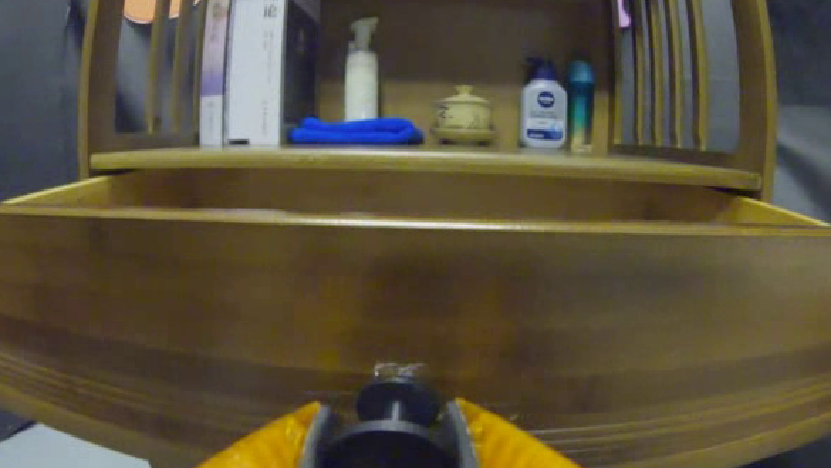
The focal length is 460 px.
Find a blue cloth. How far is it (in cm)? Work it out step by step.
Pixel: (362, 131)
Edges: (293, 130), (419, 132)
Size in pixels = √((419 - 293)² + (132 - 130)²) = 126 px
Physical size ≈ 13.8 cm
Distance from the camera = focal length × physical size / size in pixels = 460 × 13.8 / 126 = 50.4 cm
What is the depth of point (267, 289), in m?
0.14
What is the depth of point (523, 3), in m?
0.56
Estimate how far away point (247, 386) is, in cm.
14.3
